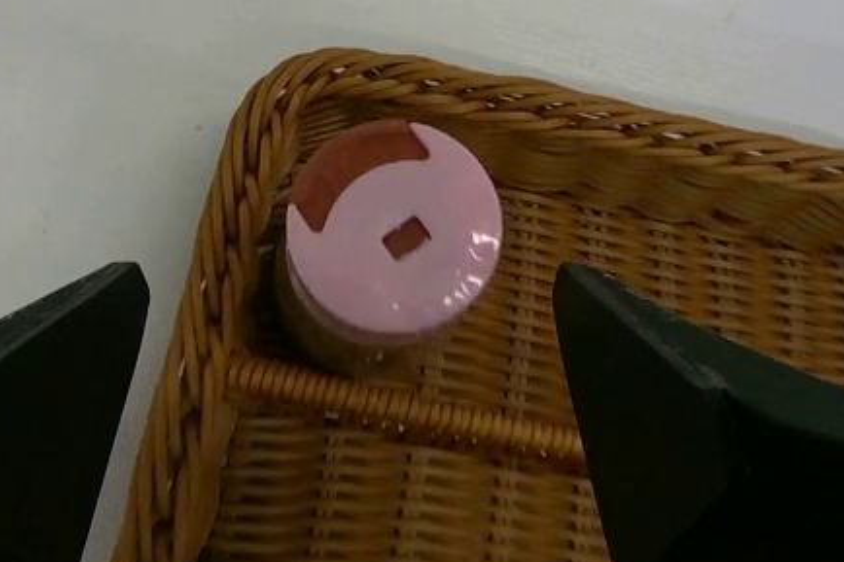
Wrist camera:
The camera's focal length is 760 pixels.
What is the depth value of the pink-capped jar? -> The camera is 16.0 centimetres from the pink-capped jar.
Exercise: find the lateral displacement from the fingertips to the pink-capped jar. -> Roughly 0.9 centimetres right for the pink-capped jar.
Relative to where the hand is now, is the tray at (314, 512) left or right? -> Confirmed: left.
